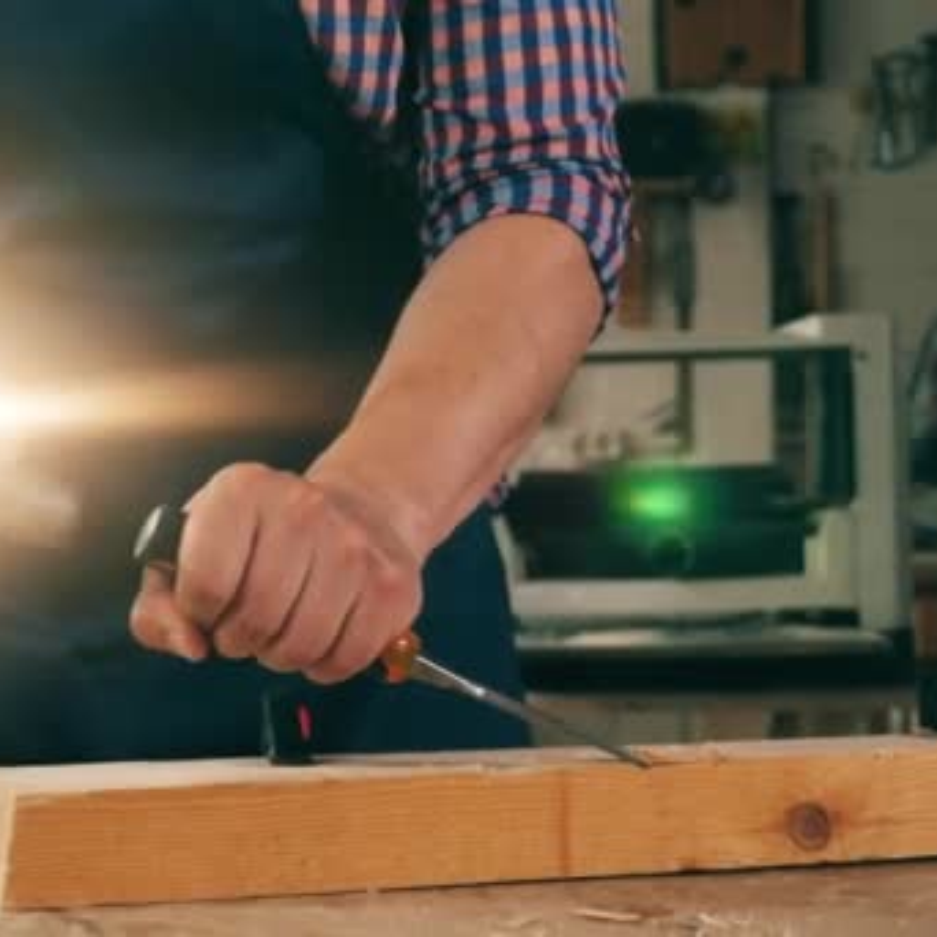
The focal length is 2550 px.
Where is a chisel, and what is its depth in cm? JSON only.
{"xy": [395, 653], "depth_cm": 113.6}
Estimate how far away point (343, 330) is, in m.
1.314
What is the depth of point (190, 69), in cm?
130.3
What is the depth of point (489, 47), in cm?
128.5
